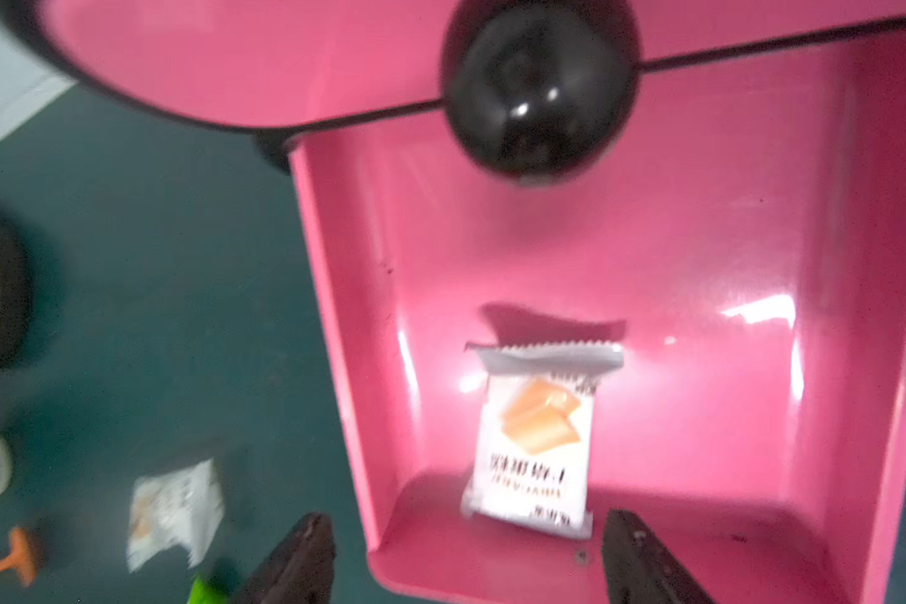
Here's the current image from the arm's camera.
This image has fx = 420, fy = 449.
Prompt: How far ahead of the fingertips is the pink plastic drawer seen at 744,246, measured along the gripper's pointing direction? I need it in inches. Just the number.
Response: 2.8

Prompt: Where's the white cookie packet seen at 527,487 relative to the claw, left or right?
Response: right

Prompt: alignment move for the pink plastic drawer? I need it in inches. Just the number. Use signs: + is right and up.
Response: 3.7, 1.6

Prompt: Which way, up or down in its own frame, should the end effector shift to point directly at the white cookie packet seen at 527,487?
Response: down

